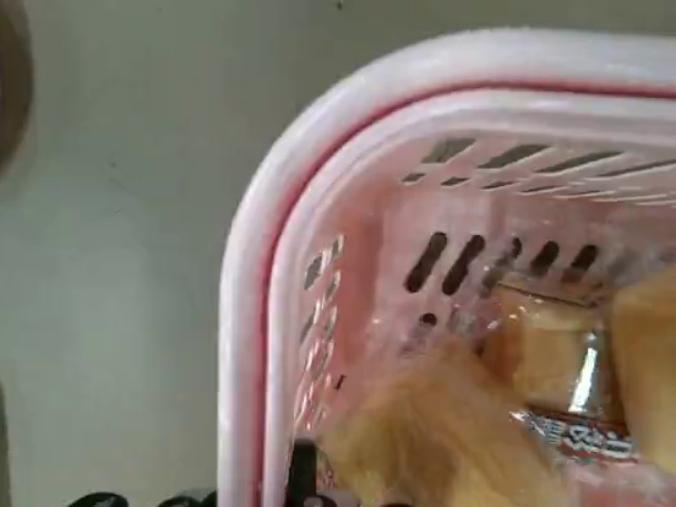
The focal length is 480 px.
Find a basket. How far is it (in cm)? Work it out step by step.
Location: (469, 127)
Edges: (219, 403), (658, 39)
Apparent size = sqrt((658 - 219)**2 + (403 - 39)**2) = 570 px
Real size ~ 10.8 cm
Distance = focal length * real size / apparent size = 480 * 10.8 / 570 = 9.1 cm
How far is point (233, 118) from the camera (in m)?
0.262
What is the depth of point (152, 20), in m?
0.259
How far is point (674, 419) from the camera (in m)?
0.188
